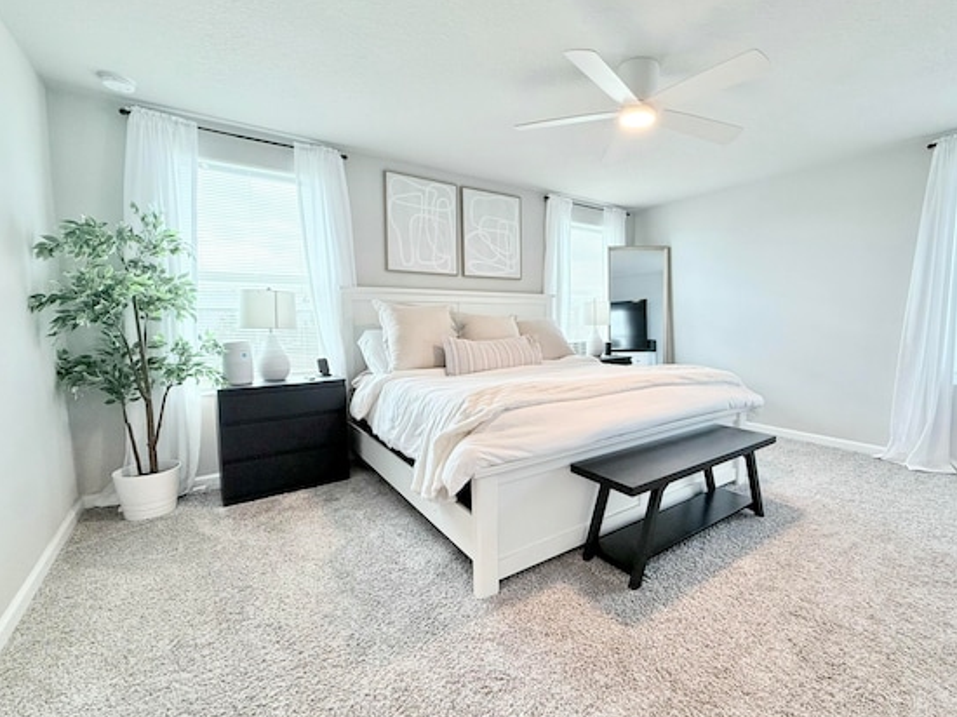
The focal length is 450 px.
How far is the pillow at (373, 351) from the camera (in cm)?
338.5
